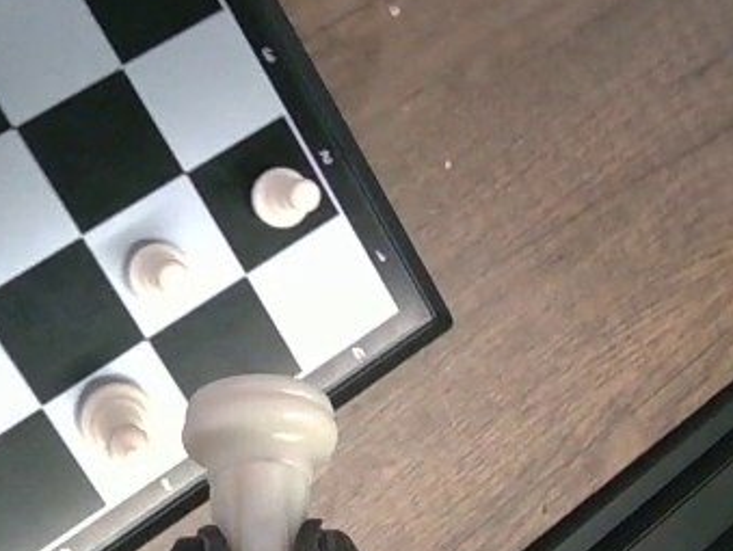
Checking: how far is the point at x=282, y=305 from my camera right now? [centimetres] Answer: I'd estimate 23.2 centimetres.
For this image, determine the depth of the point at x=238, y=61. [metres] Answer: The point at x=238, y=61 sits about 0.224 metres away.
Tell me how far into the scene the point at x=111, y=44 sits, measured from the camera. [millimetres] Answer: Close to 210 millimetres.
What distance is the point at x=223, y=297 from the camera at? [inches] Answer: 8.9 inches or so.
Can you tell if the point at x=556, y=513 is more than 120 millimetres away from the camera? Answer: Yes
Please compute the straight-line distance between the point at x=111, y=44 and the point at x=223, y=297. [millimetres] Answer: Somewhere around 72 millimetres.
